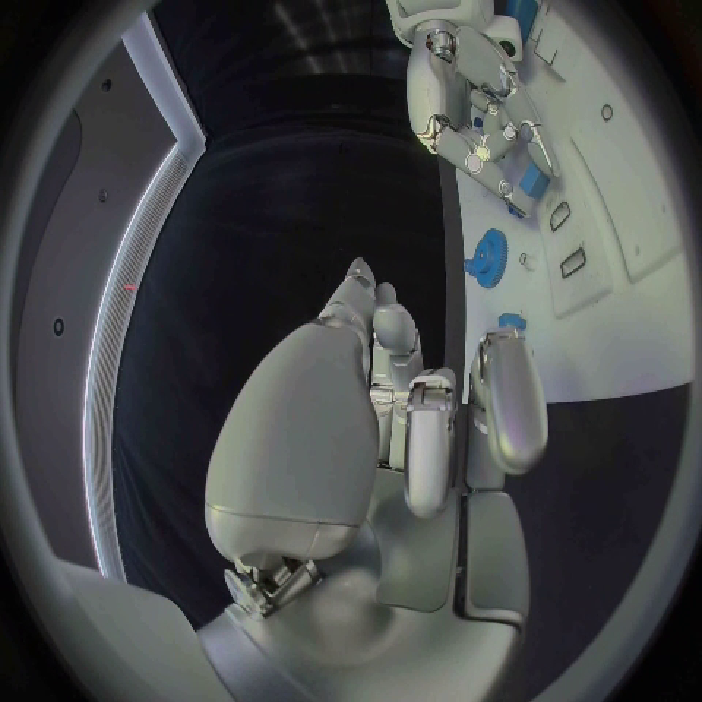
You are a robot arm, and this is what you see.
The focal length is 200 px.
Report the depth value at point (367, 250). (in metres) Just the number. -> 0.648
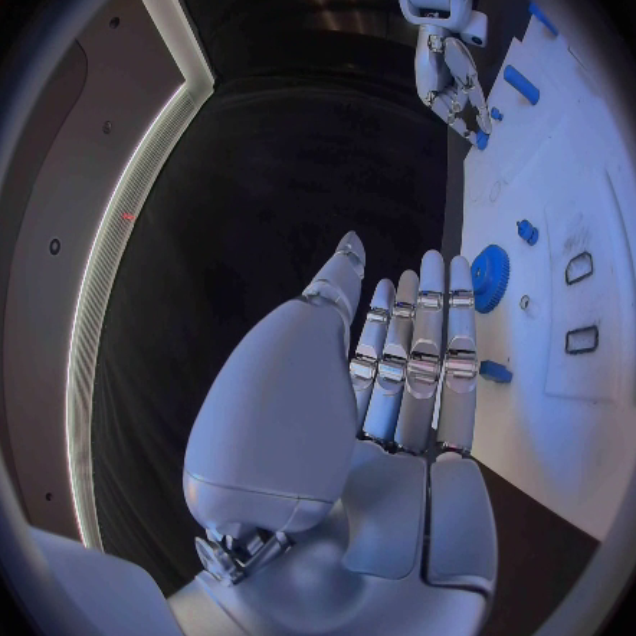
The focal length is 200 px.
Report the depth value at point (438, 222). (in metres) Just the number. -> 0.555
